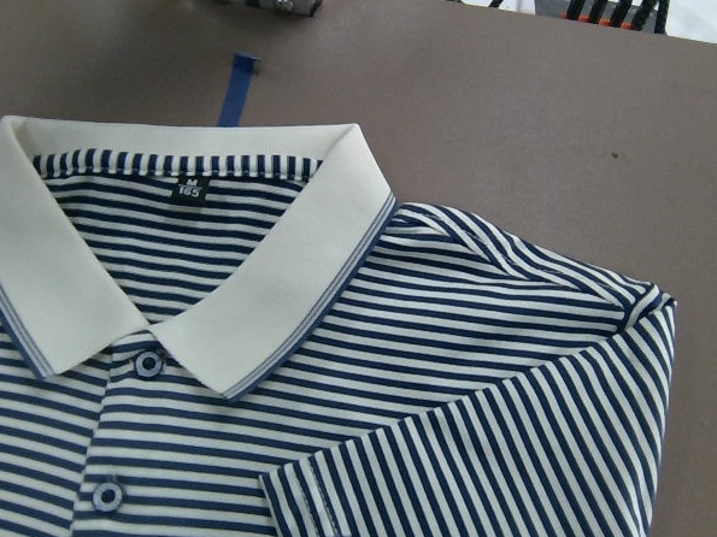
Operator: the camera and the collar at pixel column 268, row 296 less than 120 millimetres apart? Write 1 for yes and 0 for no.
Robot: 0
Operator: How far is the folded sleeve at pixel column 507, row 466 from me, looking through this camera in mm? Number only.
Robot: 218
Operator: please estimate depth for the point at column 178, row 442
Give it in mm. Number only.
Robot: 213
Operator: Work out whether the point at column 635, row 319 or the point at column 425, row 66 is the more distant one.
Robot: point at column 425, row 66
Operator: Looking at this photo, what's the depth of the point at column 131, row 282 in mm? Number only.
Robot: 236
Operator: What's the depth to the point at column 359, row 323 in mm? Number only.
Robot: 235
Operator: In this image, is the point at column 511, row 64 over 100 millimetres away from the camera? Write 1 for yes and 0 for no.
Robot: 1
